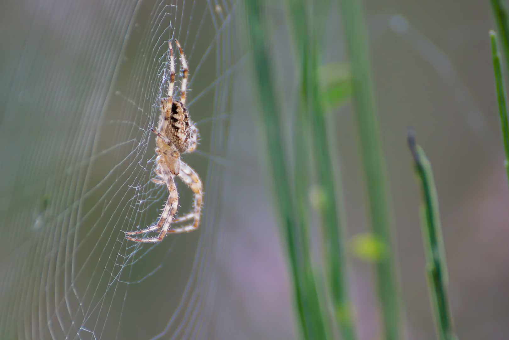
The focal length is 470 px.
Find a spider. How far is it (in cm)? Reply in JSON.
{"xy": [170, 159], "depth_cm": 7.3}
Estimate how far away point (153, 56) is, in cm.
6.4
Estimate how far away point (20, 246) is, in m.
0.06
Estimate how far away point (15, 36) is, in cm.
6.1
